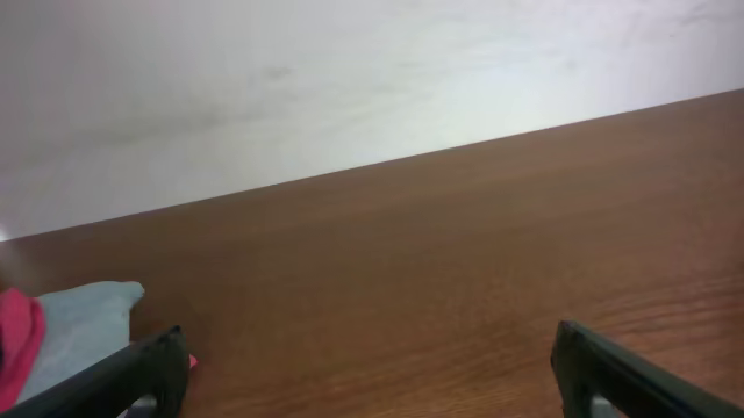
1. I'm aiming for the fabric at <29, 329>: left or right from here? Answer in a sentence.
With the gripper as reference, the fabric at <29, 329> sits to the left.
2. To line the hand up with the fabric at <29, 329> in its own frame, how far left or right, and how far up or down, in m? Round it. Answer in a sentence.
To line the gripper up with the fabric at <29, 329> in its own frame, it should move 0.27 metres left and 0.15 metres down.
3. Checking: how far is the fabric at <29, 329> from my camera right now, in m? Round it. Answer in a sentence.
From the lens, the fabric at <29, 329> is about 0.30 metres away.
